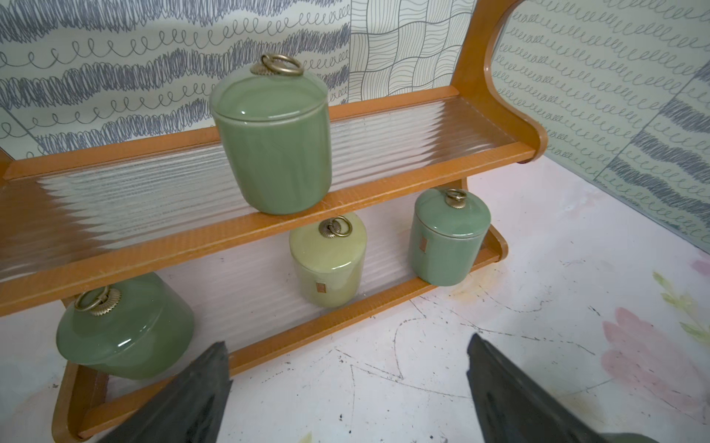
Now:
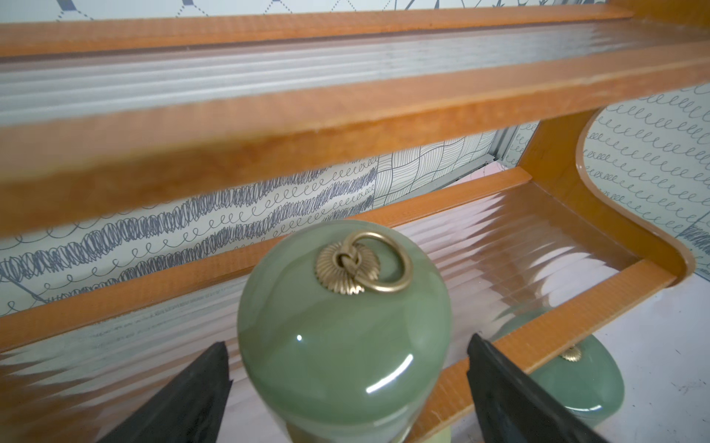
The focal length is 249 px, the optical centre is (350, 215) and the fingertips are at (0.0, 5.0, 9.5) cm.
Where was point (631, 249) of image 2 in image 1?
[513, 137]
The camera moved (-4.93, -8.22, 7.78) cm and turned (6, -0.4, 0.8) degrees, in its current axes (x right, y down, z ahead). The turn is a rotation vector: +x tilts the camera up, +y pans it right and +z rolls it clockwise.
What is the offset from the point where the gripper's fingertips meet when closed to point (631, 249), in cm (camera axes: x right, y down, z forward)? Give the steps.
In image 1: (513, 137)
Lens distortion: small
Corrected for the turn = (513, 137) rotated by (-6, 0.4, -0.8) degrees = (510, 162)
Parallax in x = 510 - 631 = -121 px
Pixels from centre = 510 - 350 = 160 px
Depth = (focal length × move right - pixels from centre × move ahead) / parallax = (249 × (-4.93) - 160 × 7.78) / (-121) = (-1227.57 - 1244.8) / (-121) = -2472.37 / (-121) = 20.4 cm
Right of the camera ≈ 23.1 cm
Down from the camera ≈ 2.6 cm
Offset = (right, down, depth) - fingertips = (23.1, 2.6, 20.4) - (0.0, 5.0, 9.5) = (23.1, -2.4, 10.9) cm
Is that point where the fingertips would close? no
